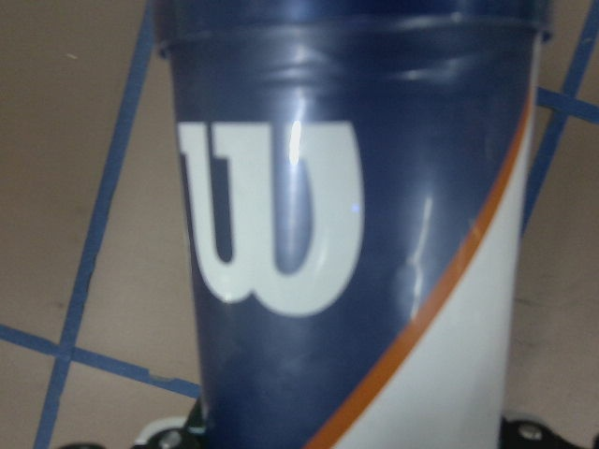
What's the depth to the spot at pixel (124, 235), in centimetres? 26.8 centimetres
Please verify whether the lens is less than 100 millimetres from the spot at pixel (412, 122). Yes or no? yes
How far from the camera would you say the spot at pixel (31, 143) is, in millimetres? 261 millimetres
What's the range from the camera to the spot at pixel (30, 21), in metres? 0.253 metres
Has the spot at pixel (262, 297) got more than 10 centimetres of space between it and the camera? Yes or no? no
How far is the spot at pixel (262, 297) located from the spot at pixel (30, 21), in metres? 0.268 metres
